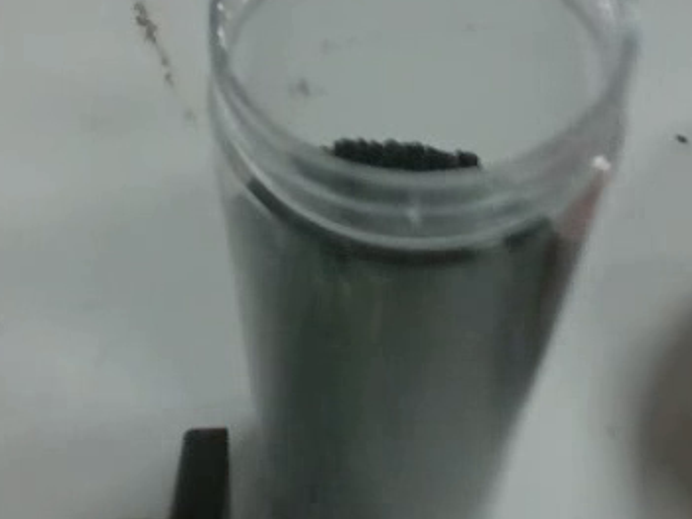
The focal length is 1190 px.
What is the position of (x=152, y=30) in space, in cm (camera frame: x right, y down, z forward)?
(-6.6, -7.8, 40.3)

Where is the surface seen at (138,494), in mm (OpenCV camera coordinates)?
(-56, 63, 320)

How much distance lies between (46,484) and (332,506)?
0.091 m

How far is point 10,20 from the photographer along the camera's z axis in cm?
40.4

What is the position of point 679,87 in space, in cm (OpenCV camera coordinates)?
(10.7, -5.6, 39.3)

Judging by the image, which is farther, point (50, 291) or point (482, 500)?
point (50, 291)

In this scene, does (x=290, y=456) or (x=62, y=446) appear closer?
(x=290, y=456)

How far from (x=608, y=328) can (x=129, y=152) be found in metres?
0.157

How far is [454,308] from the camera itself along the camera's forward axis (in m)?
0.191

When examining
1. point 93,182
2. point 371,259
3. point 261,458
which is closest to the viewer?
point 371,259

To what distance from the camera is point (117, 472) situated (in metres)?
0.323

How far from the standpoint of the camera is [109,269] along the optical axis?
0.356 meters

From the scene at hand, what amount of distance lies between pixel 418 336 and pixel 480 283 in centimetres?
1.7

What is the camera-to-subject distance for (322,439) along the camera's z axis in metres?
0.244

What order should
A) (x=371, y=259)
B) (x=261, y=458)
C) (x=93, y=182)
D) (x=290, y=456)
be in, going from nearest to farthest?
(x=371, y=259), (x=290, y=456), (x=261, y=458), (x=93, y=182)

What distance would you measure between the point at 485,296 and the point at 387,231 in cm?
2.5

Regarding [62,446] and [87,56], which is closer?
[62,446]

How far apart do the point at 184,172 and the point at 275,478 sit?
0.115 meters

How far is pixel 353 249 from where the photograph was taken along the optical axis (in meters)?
0.178

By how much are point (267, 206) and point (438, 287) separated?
0.096 feet

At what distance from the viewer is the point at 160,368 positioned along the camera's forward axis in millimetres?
339

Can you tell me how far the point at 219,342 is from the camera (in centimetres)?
34.3

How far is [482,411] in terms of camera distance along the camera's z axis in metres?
0.232
